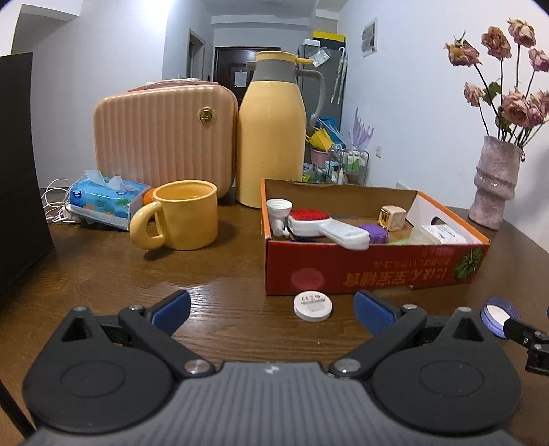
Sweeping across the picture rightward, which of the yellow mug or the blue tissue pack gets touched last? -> the yellow mug
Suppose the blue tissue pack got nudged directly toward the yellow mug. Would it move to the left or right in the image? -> right
